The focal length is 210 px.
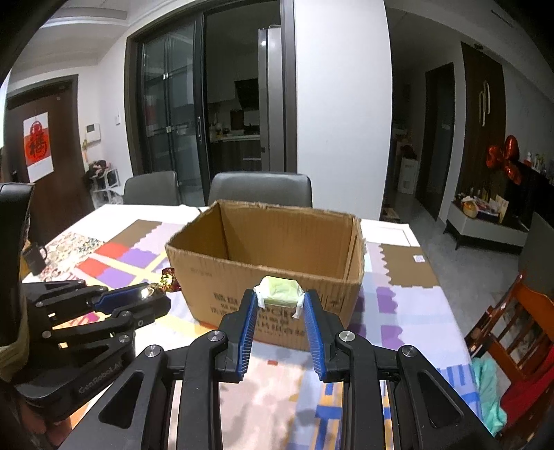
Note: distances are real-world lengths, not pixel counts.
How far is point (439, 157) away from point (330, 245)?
9.491 ft

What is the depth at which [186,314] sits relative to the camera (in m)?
0.325

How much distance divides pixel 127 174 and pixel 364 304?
2248mm

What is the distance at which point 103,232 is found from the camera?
1.992 feet

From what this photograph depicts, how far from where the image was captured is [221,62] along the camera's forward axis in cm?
259.2

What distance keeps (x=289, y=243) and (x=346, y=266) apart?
10.1cm

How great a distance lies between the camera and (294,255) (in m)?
0.360

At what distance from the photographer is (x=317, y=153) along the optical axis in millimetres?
1246

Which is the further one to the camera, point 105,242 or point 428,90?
point 428,90

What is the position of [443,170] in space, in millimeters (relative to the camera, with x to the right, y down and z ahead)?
(2052, -848, 2006)

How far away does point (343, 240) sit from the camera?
31.8 centimetres

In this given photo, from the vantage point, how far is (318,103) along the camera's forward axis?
1080mm

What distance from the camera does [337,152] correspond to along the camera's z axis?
1.215m

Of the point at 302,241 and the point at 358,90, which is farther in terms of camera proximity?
the point at 358,90

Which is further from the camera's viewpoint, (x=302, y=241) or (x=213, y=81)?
(x=213, y=81)

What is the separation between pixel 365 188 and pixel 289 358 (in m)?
1.261

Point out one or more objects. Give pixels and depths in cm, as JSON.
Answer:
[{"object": "pale green wrapped sweet", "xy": [279, 293], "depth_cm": 12.7}]

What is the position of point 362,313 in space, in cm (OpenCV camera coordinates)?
(13.6, 12.5, 32.4)
